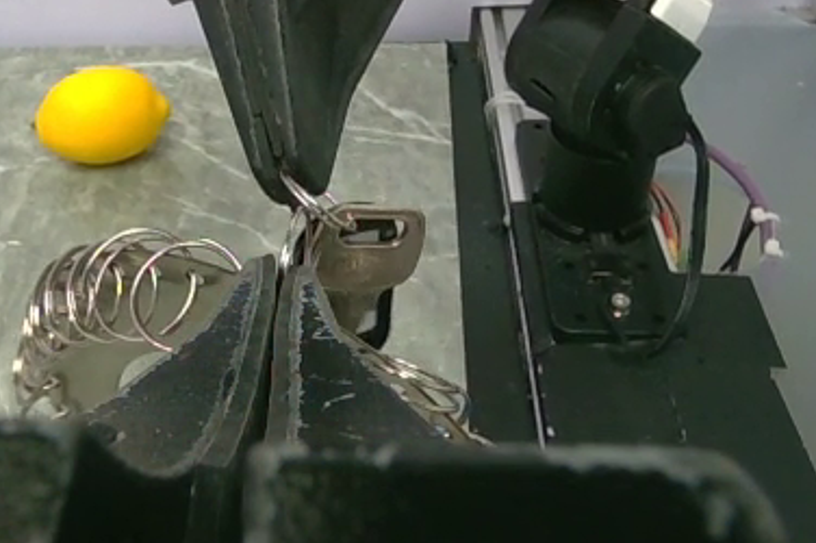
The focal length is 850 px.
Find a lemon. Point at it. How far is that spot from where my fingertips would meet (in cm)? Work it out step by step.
Where the fingertips would meet: at (284, 284), depth ≈ 14.9 cm
Lemon: at (100, 114), depth ≈ 56.9 cm
Ahead = object depth − fingertip depth = 56.9 − 14.9 = 42.0 cm
Right of the fingertips ≈ -14.0 cm
Down from the fingertips ≈ -6.4 cm
Total distance = √(ahead² + right² + down²) = √(42.0² + (-14.0)² + (-6.4)²) = 44.7 cm
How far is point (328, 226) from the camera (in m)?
0.158
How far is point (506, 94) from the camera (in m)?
0.634
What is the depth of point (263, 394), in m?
0.091
